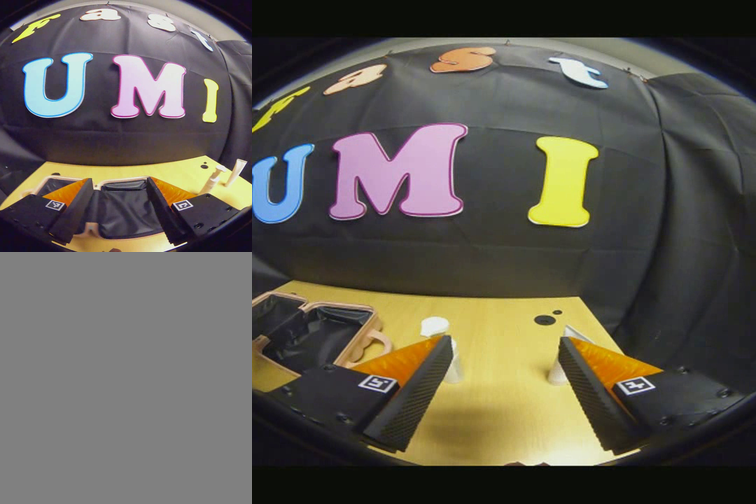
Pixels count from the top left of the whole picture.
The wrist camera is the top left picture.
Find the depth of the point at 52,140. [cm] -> Approximately 45.9 centimeters.
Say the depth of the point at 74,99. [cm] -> Around 39.5 centimeters.
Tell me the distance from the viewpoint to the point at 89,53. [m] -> 0.359 meters or so.
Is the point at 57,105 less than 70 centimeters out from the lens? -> yes
